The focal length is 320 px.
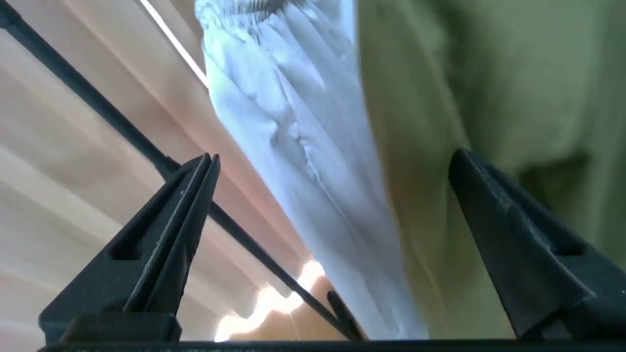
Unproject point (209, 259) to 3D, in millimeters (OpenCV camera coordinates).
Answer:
(-320, 276, 1007)

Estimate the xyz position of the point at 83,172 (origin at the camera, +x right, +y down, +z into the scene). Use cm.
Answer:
(-49.5, -0.2, 68.3)

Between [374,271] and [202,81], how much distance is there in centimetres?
50.1

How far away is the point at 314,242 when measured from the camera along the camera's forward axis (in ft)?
1.28

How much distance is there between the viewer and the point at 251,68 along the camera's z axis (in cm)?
27.9

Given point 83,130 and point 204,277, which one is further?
point 204,277

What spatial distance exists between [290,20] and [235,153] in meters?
0.51

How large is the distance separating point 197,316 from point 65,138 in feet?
2.47

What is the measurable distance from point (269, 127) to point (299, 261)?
962mm

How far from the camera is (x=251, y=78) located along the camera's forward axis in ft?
0.92

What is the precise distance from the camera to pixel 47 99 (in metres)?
0.59

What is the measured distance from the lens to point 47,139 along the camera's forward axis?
0.62 meters

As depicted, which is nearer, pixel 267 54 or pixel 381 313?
pixel 267 54

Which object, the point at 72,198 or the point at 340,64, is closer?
the point at 340,64

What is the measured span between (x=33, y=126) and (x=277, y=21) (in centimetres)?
57.5

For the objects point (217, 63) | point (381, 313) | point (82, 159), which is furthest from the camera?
point (82, 159)

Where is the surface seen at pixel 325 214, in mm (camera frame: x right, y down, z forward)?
(19, 49, 380)

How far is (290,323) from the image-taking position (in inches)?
45.71

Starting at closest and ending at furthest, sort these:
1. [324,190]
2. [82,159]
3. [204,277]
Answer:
1. [324,190]
2. [82,159]
3. [204,277]

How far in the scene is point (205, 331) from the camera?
3.795ft

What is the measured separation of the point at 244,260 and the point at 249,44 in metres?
0.90

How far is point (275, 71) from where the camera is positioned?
290 mm

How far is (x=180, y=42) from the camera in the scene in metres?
0.59
